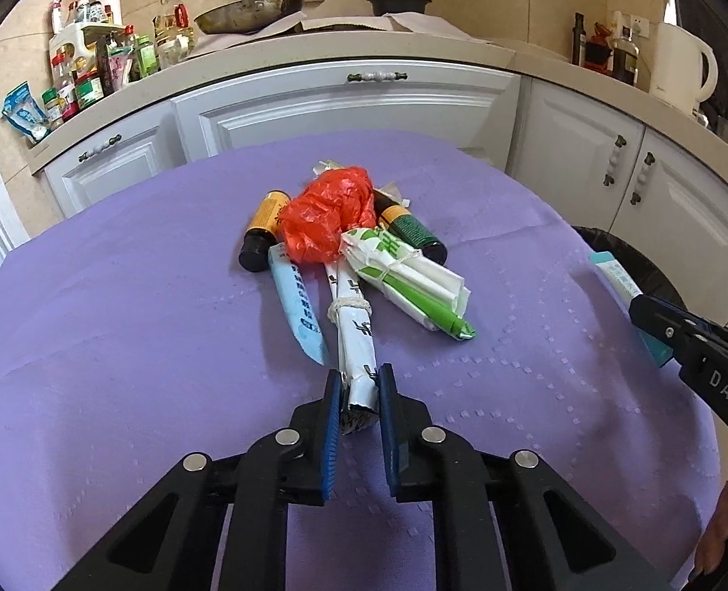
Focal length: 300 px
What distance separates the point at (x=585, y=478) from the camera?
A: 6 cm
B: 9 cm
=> B: 9 cm
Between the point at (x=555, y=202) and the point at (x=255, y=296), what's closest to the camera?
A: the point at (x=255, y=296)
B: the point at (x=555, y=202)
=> A: the point at (x=255, y=296)
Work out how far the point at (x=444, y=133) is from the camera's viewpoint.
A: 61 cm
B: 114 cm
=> A: 61 cm
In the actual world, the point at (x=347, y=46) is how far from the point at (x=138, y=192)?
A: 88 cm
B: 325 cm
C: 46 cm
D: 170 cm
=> C: 46 cm
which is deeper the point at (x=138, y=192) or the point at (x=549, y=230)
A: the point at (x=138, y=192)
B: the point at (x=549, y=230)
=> A: the point at (x=138, y=192)
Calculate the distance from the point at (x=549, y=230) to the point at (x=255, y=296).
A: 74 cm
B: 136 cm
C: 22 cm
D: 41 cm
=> C: 22 cm
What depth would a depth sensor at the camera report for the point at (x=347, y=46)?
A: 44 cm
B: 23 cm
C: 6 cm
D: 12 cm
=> A: 44 cm
